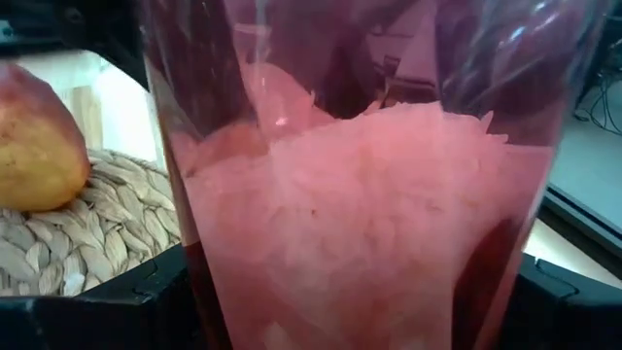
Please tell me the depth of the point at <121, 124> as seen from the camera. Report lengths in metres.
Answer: Roughly 0.322 meters
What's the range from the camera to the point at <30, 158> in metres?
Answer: Roughly 0.176 meters
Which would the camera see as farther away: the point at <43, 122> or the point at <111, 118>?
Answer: The point at <111, 118>
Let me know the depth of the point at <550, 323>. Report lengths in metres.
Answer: Roughly 0.060 meters
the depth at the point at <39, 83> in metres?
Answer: Roughly 0.199 meters
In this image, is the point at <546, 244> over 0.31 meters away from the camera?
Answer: No
